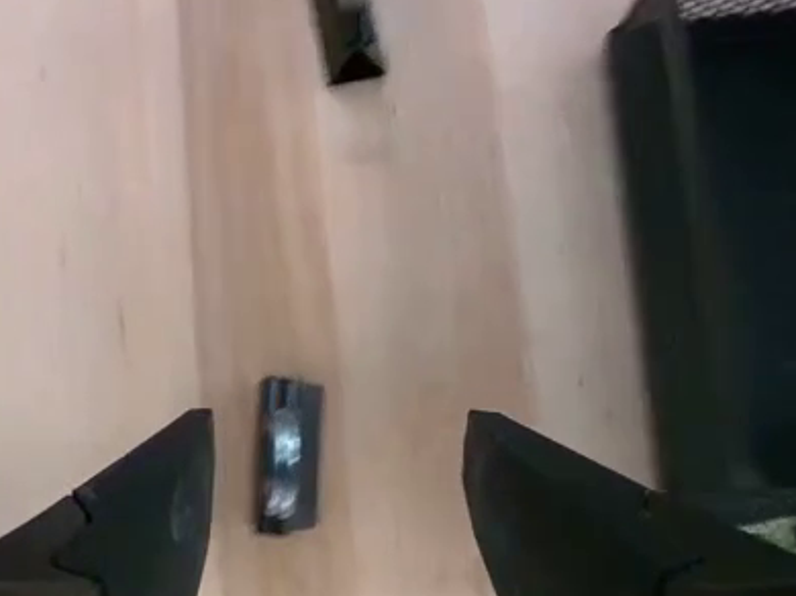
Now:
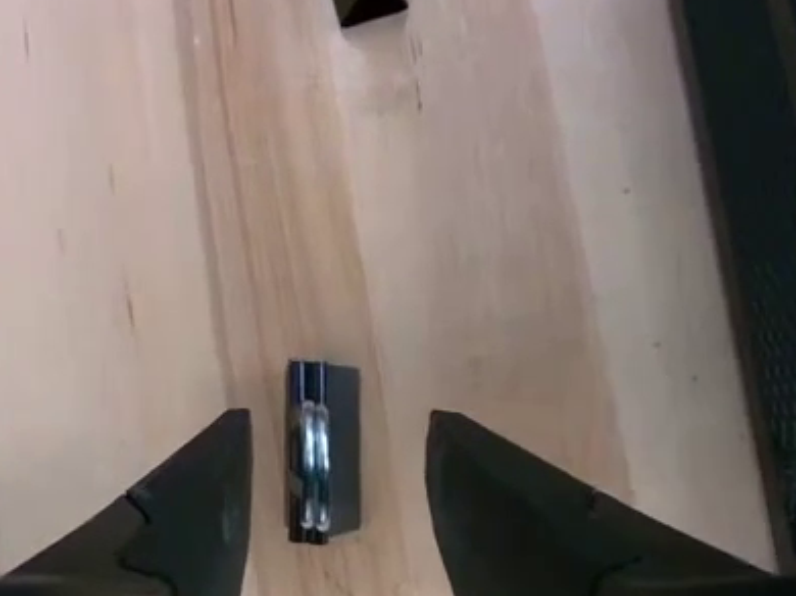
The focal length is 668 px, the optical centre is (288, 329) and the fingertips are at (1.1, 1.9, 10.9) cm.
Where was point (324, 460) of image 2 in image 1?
[289, 464]
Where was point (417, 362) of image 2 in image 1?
[375, 383]
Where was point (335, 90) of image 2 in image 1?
[319, 141]
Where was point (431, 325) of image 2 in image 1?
[389, 352]
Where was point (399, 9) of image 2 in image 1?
[378, 74]
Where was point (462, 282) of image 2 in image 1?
[419, 315]
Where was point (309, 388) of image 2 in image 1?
[279, 402]
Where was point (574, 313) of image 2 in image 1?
[512, 350]
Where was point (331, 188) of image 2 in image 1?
[310, 226]
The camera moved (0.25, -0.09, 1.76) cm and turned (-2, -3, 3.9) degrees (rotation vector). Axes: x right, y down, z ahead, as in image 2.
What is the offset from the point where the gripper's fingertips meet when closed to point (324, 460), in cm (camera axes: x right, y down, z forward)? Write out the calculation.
In image 1: (289, 464)
Lens distortion: small
Without the rotation = (289, 464) rotated by (2, 3, -3.9) degrees = (332, 439)
Disparity in y = 439 - 460 = -21 px
Pixels from centre = 439 - 329 = 110 px
Depth = (focal length * move down - pixels from centre * move ahead) / disparity = (668 * (-0.09) - 110 * 1.76) / (-21) = (-60.12 - 193.6) / (-21) = -253.72 / (-21) = 12.1 cm
Right of the camera = (x - centre x) * depth / focal length = (324 - 288) * 12.1 / 668 = 0.7 cm
Down from the camera = (y - centre y) * depth / focal length = (460 - 329) * 12.1 / 668 = 2.4 cm
From the fingertips = (right, down, depth) - fingertips = (0.7, 2.4, 12.1) - (1.1, 1.9, 10.9) = (-0.4, 0.5, 1.2) cm
Is that point where the fingertips would close? maybe
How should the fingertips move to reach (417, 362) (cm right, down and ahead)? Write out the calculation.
In image 1: (375, 383)
Lens distortion: small
Without the rotation = (375, 383) rotated by (2, 3, -3.9) degrees = (413, 353)
Disparity in y = 353 - 362 = -9 px, too small to triangulate
Depth ~ 13.2 cm
Right of the camera = (x - centre x) * depth / focal length = (417 - 288) * 13.2 / 668 = 2.5 cm
Down from the camera = (y - centre y) * depth / focal length = (362 - 329) * 13.2 / 668 = 0.7 cm
From the fingertips = (right, down, depth) - fingertips = (2.5, 0.7, 13.2) - (1.1, 1.9, 10.9) = (1.4, -1.2, 2.3) cm
Is that point where the fingertips would close? no
